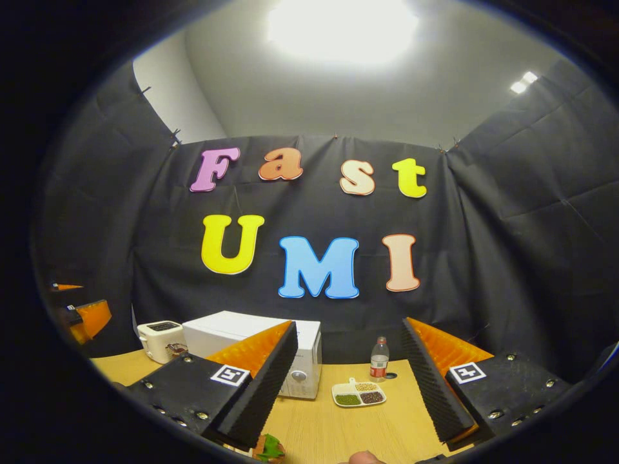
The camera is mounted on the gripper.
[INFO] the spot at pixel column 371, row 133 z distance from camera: 202 cm
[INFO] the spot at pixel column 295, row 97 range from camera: 177 cm
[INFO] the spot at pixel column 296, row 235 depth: 91 cm
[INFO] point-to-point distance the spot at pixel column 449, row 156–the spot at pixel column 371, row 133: 132 cm
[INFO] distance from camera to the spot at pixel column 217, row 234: 94 cm
